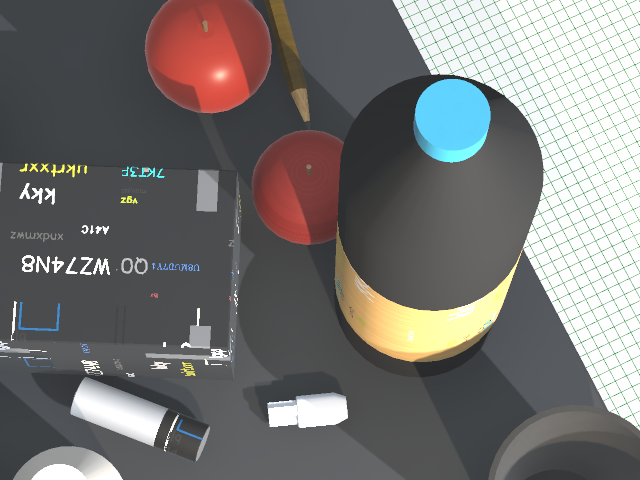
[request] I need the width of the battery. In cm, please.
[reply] 2.0
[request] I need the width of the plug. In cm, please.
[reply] 1.6
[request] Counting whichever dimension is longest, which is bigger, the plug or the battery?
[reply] battery
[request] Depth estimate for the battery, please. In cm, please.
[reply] 115.6
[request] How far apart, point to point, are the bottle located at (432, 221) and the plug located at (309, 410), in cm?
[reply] 25.5
